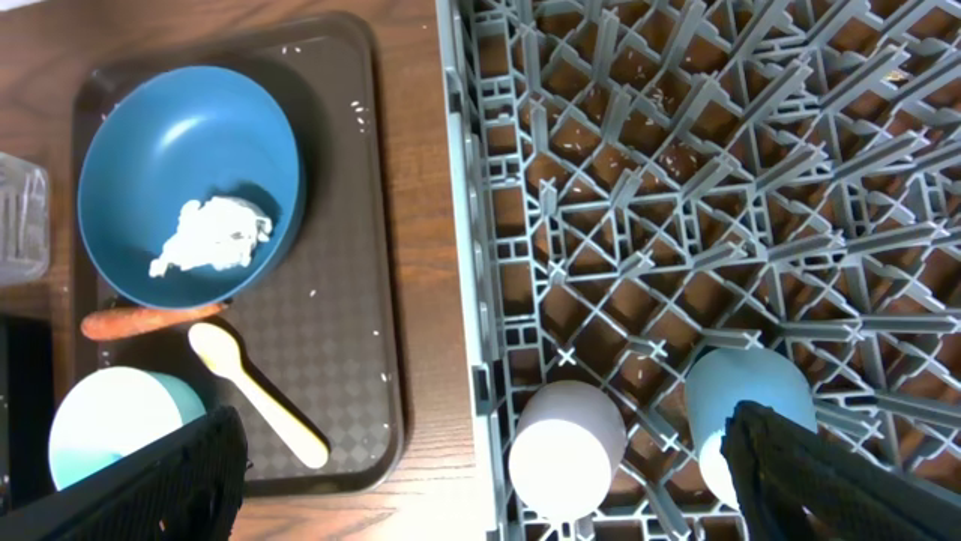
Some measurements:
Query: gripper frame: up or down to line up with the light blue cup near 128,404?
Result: It's down in the gripper's frame.
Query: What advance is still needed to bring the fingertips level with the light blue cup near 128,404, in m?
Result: I'd say 0.252 meters.
